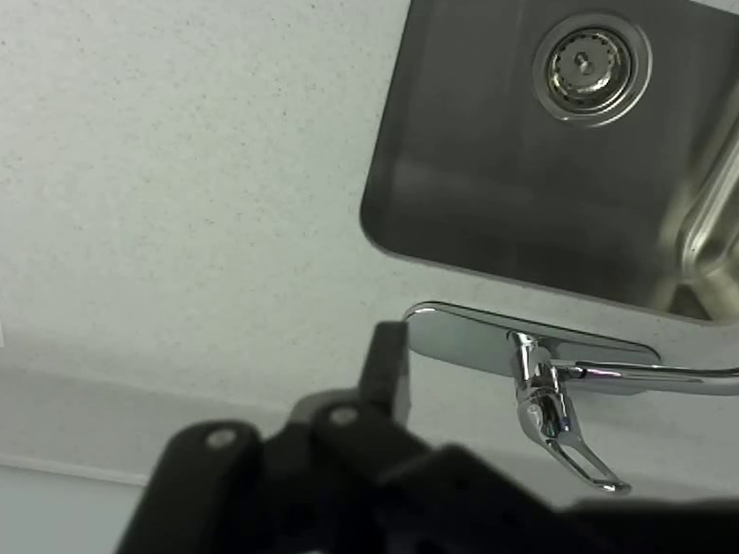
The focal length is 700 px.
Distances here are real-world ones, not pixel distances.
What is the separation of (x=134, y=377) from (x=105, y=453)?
3.35 inches

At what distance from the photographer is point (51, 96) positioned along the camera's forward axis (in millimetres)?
564

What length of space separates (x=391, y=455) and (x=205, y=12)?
0.476 m

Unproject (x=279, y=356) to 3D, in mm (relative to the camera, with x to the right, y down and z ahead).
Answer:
(-84, 76, 689)

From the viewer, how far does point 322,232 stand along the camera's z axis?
608 mm

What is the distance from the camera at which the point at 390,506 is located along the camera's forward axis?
96 millimetres

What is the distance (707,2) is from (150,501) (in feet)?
1.666

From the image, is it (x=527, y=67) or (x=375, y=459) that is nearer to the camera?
(x=375, y=459)

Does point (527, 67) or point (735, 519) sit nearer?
point (735, 519)

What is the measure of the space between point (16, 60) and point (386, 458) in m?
0.547

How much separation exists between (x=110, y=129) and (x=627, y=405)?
1.752 ft

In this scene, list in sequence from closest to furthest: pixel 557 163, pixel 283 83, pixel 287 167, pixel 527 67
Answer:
pixel 283 83 → pixel 287 167 → pixel 527 67 → pixel 557 163

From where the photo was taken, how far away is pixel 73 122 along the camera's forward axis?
574 millimetres

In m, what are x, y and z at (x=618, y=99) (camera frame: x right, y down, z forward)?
(0.254, -0.182, 0.688)

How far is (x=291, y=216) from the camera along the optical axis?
60.3cm

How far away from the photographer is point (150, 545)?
0.092m

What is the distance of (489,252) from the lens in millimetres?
728

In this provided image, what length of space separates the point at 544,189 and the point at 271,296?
0.309m

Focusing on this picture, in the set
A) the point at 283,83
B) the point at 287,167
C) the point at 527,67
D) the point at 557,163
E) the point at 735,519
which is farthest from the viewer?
the point at 557,163

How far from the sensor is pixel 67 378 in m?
0.723

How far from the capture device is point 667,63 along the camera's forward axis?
0.656 metres

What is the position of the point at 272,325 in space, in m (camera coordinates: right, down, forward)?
(-0.088, 0.044, 0.669)

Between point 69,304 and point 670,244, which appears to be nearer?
point 69,304
